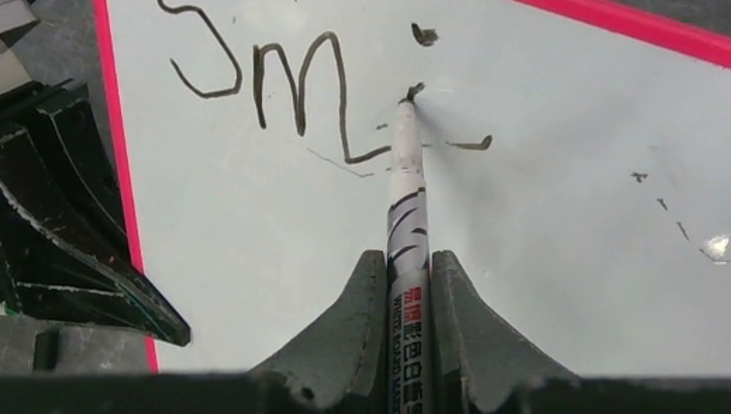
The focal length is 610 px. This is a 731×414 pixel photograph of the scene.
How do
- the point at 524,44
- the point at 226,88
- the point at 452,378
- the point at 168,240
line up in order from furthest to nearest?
the point at 168,240 → the point at 226,88 → the point at 524,44 → the point at 452,378

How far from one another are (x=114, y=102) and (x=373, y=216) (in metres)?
0.11

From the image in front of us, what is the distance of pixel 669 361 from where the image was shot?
0.17m

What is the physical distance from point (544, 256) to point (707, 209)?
4.8 cm

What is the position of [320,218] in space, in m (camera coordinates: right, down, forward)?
(-0.015, 0.004, 0.214)

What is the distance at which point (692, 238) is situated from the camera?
154 millimetres

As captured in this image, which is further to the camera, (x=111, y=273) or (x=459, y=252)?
(x=111, y=273)

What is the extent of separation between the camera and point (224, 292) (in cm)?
26.6

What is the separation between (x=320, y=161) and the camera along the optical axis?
20.0 centimetres

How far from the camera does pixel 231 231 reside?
242 mm

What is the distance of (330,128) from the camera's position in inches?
7.55

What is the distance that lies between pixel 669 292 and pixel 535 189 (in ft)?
0.16

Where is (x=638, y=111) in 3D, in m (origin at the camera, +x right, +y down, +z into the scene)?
(0.068, -0.024, 0.144)

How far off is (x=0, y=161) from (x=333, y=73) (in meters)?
0.15

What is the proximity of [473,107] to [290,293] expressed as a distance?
11.6cm

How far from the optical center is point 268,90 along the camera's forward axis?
0.643 ft

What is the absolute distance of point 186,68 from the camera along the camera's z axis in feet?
0.68

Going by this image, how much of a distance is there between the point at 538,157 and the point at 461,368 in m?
0.10

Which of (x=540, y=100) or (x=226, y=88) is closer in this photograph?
(x=540, y=100)

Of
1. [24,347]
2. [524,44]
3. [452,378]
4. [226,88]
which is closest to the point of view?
[452,378]

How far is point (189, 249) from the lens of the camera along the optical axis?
0.26m

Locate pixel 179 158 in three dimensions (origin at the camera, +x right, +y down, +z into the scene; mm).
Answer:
(-69, -18, 234)

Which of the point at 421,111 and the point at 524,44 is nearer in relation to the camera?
the point at 524,44
